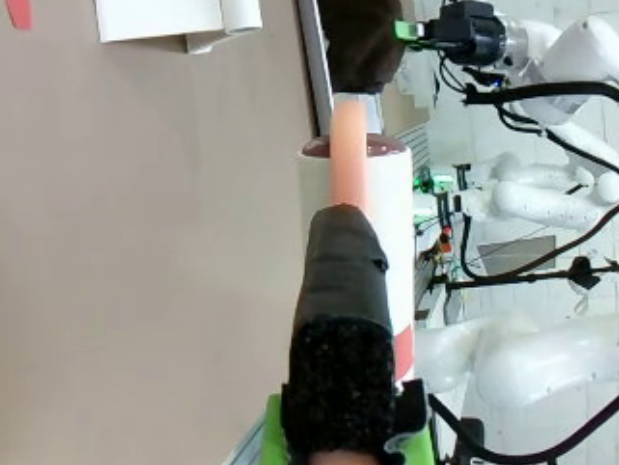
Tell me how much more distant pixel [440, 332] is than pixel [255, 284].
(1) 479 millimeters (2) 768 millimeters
(1) 479 millimeters
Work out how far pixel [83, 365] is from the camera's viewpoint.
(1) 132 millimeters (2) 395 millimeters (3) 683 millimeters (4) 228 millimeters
(2) 395 millimeters
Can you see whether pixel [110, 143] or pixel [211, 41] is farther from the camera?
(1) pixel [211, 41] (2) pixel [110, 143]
(1) pixel [211, 41]
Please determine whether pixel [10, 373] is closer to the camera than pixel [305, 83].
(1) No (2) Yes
(2) Yes
